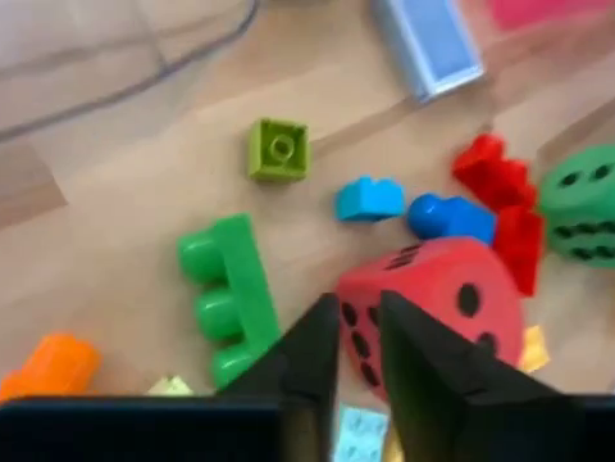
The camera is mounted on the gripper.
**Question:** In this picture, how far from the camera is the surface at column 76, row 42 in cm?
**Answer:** 22.5 cm

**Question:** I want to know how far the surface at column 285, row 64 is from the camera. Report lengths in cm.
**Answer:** 27.6 cm

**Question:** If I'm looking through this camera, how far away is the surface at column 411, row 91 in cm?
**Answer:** 31.7 cm

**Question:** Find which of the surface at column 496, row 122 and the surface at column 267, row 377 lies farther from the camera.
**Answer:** The surface at column 496, row 122

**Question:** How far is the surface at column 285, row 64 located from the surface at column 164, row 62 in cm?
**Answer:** 7.6 cm

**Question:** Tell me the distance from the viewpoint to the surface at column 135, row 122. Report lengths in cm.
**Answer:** 23.2 cm

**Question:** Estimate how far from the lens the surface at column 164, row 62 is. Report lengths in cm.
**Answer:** 24.3 cm

